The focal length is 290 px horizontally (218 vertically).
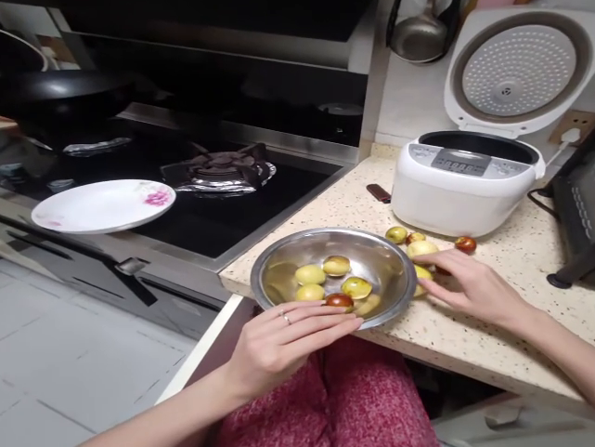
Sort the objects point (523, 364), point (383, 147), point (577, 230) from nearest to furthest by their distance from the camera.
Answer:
point (523, 364) → point (577, 230) → point (383, 147)

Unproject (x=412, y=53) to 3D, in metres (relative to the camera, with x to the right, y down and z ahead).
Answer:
(0.216, -0.423, 0.515)

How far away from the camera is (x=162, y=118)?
46.60 inches

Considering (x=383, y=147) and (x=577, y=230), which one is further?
(x=383, y=147)

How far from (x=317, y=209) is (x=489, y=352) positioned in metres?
0.403

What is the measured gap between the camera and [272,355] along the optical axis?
0.840 ft

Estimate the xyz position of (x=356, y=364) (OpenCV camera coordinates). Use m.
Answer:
(0.101, 0.319, 0.485)

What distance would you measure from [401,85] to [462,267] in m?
0.598

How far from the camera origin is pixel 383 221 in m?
0.534

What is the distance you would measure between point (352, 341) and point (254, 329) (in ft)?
1.058

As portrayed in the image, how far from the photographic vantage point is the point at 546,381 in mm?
268

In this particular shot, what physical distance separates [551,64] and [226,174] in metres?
0.649

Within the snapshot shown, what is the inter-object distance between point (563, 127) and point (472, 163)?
36.4 cm

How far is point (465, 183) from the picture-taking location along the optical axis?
36.2cm

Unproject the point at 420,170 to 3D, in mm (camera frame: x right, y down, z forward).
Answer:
(178, -101, 393)

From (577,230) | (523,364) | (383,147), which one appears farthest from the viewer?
(383,147)

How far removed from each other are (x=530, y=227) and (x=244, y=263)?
0.542 meters

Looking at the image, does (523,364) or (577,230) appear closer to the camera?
(523,364)

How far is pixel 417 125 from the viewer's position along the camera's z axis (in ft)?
2.333

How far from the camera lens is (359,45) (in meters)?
0.541

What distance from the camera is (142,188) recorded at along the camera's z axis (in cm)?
63.1

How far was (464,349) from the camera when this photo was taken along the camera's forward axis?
1.012 ft
